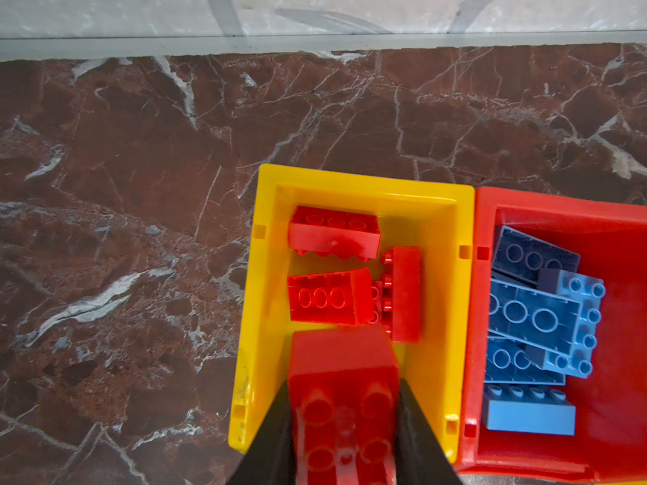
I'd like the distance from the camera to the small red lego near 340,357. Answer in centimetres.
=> 8.0 cm
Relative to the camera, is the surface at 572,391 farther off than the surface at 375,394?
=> yes
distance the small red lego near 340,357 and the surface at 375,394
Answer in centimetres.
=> 1.3 cm
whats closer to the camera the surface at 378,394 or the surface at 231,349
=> the surface at 378,394
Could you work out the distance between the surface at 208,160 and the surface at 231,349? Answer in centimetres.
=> 14.6 cm
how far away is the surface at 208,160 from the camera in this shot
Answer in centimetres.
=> 23.3 cm
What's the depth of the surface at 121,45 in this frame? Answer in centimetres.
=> 24.2 cm
